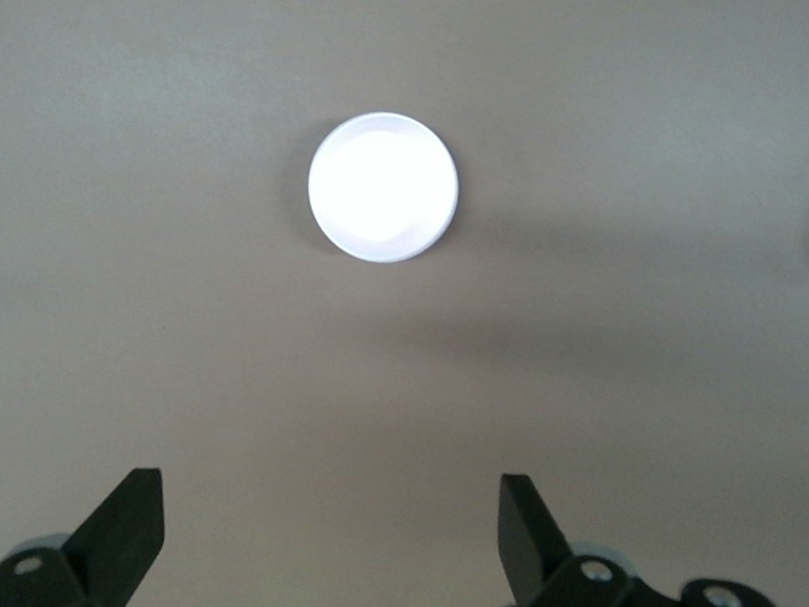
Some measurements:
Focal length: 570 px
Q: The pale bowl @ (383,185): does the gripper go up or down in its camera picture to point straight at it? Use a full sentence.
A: In the wrist camera frame, the gripper points at the pale bowl @ (383,185) by going up.
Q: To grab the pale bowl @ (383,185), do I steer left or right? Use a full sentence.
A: To center on the pale bowl @ (383,185), the arm must translate right.
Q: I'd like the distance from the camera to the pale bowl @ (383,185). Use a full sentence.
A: The pale bowl @ (383,185) sits 497 mm from the camera.
